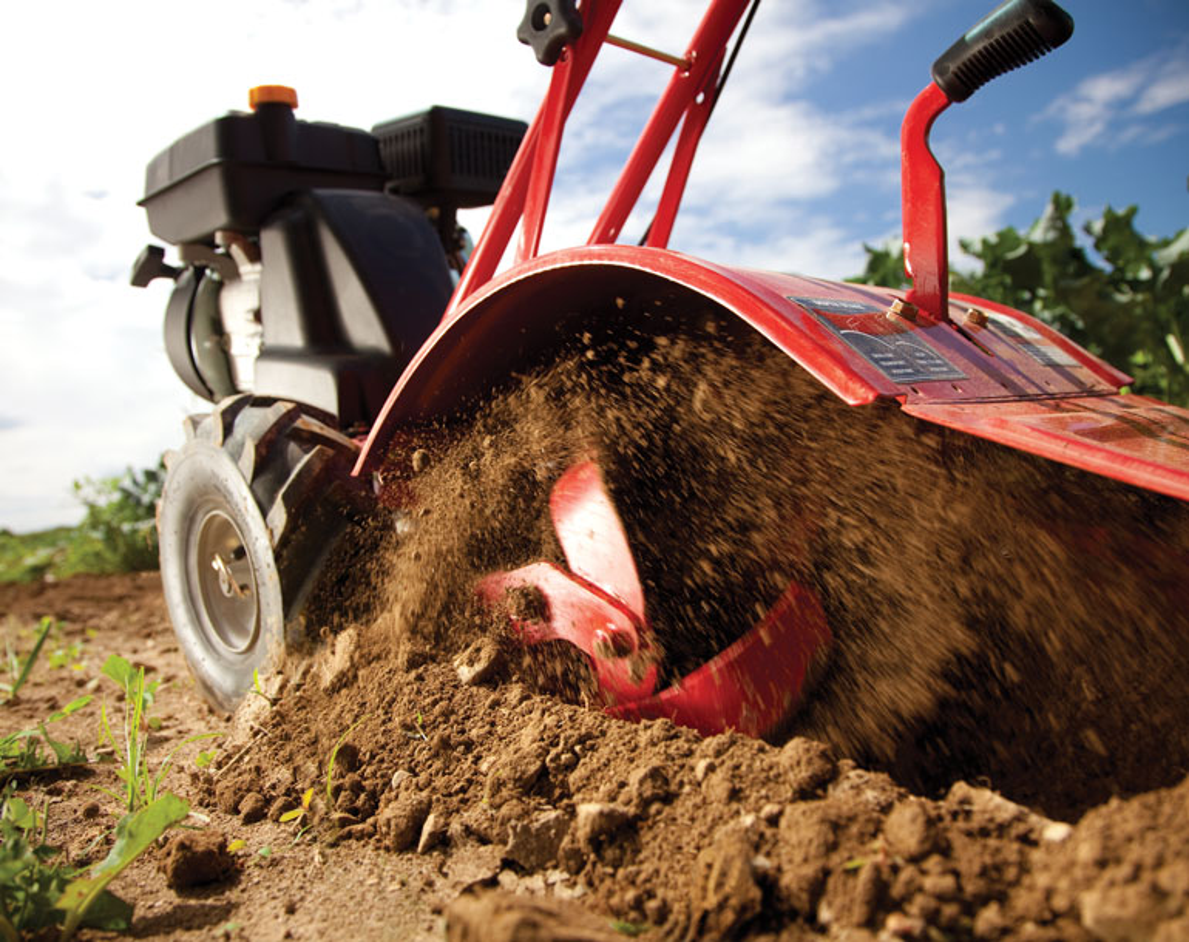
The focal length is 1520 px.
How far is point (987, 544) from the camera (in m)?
1.229
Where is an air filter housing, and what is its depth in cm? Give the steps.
Location: (448, 155)
Opposite edges: (380, 156), (514, 153)
Apparent size = √((514 − 380)² + (156 − 153)²) = 134 px
Actual size ≈ 16.4 cm
Distance = focal length × actual size ÷ apparent size = 1520 × 16.4 ÷ 134 = 186.0 cm
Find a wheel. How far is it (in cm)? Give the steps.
Location: (247, 535)
Opposite edges: (210, 701), (278, 402)
Apparent size = √((278 − 210)² + (701 − 402)²) = 307 px
Actual size ≈ 31.2 cm
Distance = focal length × actual size ÷ apparent size = 1520 × 31.2 ÷ 307 = 154.5 cm
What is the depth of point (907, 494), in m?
1.232
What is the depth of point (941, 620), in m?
1.250
